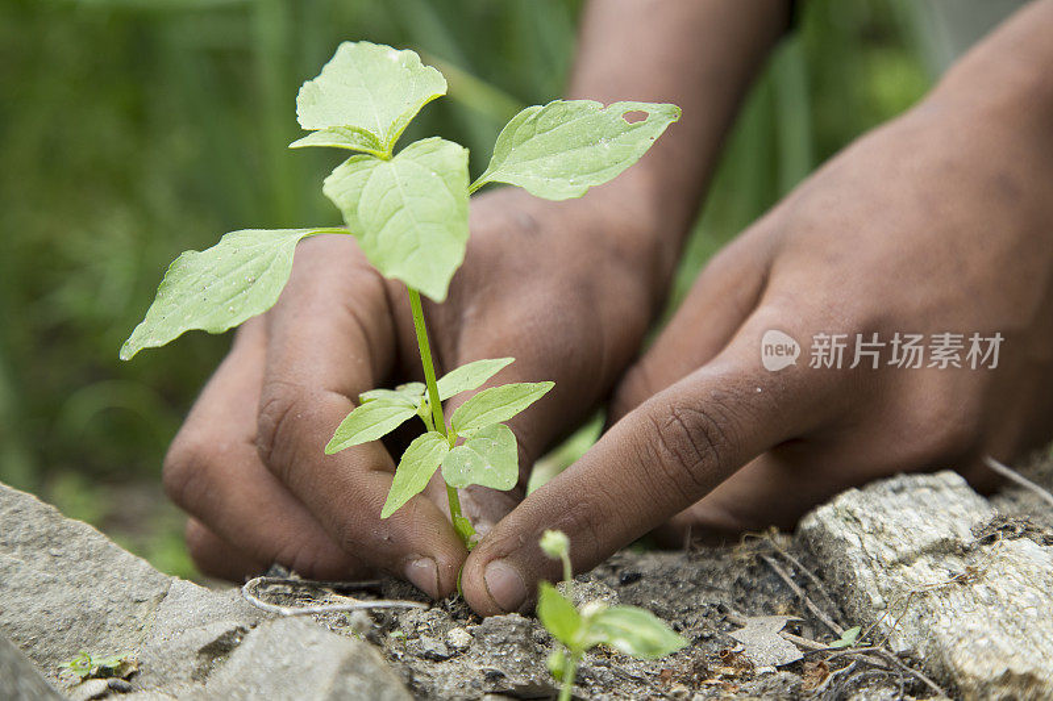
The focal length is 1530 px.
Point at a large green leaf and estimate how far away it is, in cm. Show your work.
Pixel: (574, 145)
Endpoints: (471, 187), (679, 116)
Apparent span = √((679 − 471)² + (187 − 116)²) = 220 px
True span ≈ 5.0 cm
Depth = focal length × true span ÷ apparent span = 1530 × 5.0 ÷ 220 = 34.8 cm
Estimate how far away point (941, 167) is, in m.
0.487
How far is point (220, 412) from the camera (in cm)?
48.3
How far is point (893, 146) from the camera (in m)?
0.500
